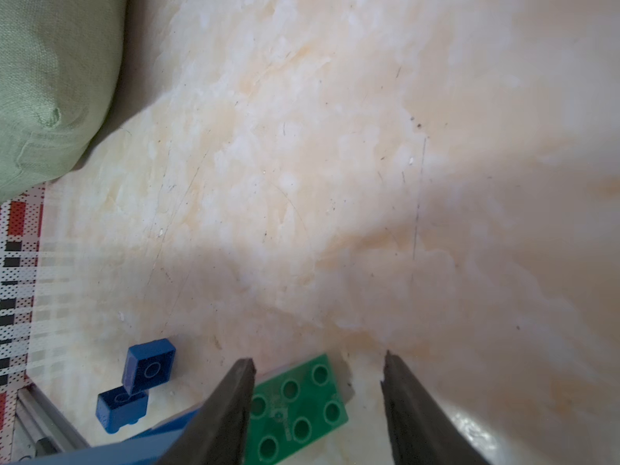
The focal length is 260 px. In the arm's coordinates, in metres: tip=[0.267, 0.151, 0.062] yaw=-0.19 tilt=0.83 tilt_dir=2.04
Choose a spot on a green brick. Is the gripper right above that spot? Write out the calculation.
Green brick: pixel (287, 411)
Spot straight below the gripper: (373, 346)
Gap right in the image ≈ -0.033 m
Gap up in the image ≈ -0.027 m
Image right, in the arm's axes = (cos(yaw), sin(yaw)) = (cos(-0.19), sin(-0.19)) = (0.982, -0.189)
Image up, in the arm's axes = (-sin(yaw), cos(yaw)) = (0.189, 0.982)
Move = gap right × image right + gap up × image up = -0.033 × (0.982, -0.189) + (-0.027) × (0.189, 0.982) = (-0.038, -0.020) m
Goal = tip + move = (0.267, 0.151) + (-0.038, -0.020) = (0.229, 0.131) m
Length of the move = √((-0.038)² + (-0.020)²) = 0.043 m
Lined up (within 0.02 m)? 0.043 ≥ 0.02, so no
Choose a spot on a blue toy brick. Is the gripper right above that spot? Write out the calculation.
Blue toy brick: pixel (150, 357)
Spot straight below the gripper: (373, 346)
Gap right in the image ≈ -0.194 m
Gap up in the image ≈ -0.032 m
Image right, in the arm's axes = (cos(yaw), sin(yaw)) = (cos(-0.19), sin(-0.19)) = (0.982, -0.189)
Image up, in the arm's axes = (-sin(yaw), cos(yaw)) = (0.189, 0.982)
Move = gap right × image right + gap up × image up = -0.194 × (0.982, -0.189) + (-0.032) × (0.189, 0.982) = (-0.197, 0.005) m
Goal = tip + move = (0.267, 0.151) + (-0.197, 0.005) = (0.070, 0.156) m
Length of the move = √((-0.197)² + 0.005²) = 0.197 m
Lined up (within 0.02 m)? 0.197 ≥ 0.02, so no
